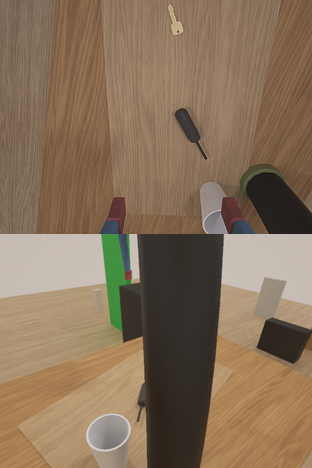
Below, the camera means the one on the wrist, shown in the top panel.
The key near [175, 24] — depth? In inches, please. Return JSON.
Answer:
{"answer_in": 13.8}
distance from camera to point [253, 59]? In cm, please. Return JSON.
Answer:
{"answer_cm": 37.0}
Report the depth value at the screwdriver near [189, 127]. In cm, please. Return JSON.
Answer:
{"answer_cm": 39.4}
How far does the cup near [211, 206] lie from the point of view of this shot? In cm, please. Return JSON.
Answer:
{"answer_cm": 38.8}
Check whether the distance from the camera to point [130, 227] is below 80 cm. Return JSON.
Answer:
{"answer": true}
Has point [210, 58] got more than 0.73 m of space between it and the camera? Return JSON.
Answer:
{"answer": false}
